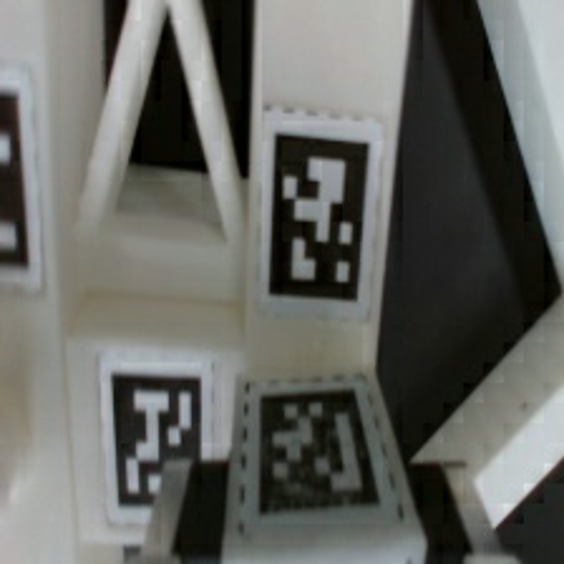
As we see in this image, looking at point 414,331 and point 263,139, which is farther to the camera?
point 414,331

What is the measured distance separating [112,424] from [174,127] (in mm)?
101

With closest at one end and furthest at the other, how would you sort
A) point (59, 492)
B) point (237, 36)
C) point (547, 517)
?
1. point (59, 492)
2. point (237, 36)
3. point (547, 517)

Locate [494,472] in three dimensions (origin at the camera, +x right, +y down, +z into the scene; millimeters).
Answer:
(97, 51, 186)

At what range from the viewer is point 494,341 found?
0.669 ft

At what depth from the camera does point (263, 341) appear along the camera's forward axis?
0.292 feet

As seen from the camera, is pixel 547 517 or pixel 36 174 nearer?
pixel 36 174

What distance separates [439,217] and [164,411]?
144mm

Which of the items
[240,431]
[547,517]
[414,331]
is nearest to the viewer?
[240,431]

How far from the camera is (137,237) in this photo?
9.2 cm

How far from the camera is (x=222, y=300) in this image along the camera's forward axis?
95 mm

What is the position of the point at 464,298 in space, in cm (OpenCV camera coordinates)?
(8.9, 0.6, 19.8)

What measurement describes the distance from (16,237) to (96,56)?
1.20 inches

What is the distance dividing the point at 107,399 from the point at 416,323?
5.98 inches

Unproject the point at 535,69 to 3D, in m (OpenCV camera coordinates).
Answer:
(0.095, -0.045, 0.152)

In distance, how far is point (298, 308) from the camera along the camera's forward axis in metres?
0.088

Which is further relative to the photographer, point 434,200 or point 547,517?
point 547,517

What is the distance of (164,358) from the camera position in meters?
0.089

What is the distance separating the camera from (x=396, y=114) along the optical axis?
8.1cm

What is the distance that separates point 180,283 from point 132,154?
0.322 ft

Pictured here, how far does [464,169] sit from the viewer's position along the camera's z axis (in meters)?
0.186

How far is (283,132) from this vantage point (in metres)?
0.081
